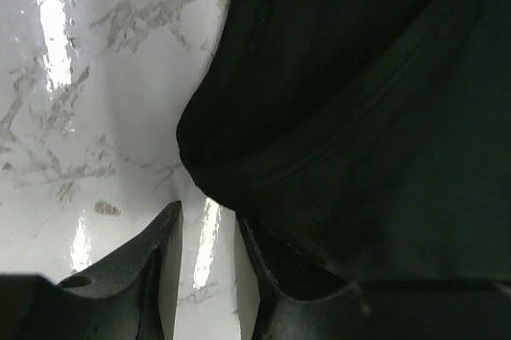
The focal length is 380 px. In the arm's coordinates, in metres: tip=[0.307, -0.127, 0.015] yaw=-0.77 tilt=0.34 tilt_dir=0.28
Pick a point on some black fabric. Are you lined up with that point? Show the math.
Black fabric: at (346, 119)
Going straight down, the gripper lands at: (203, 201)
Gap right in the picture ≈ 0.054 m
Gap up in the picture ≈ 0.035 m
Picture right, in the arm's axes = (cos(yaw), sin(yaw)) = (cos(-0.77), sin(-0.77)) = (0.718, -0.696)
Picture up, in the arm's axes = (-sin(yaw), cos(yaw)) = (0.696, 0.718)
Move = gap right * picture right + gap up * picture up = 0.054 * (0.718, -0.696) + 0.035 * (0.696, 0.718) = (0.063, -0.012) m
New position = tip + move = (0.307, -0.127) + (0.063, -0.012) = (0.370, -0.139) m
Distance to move = sqrt(0.063^2 + (-0.012)^2) = 0.064 m
Lined up (within 0.02 m)? 0.064 >= 0.02, so no
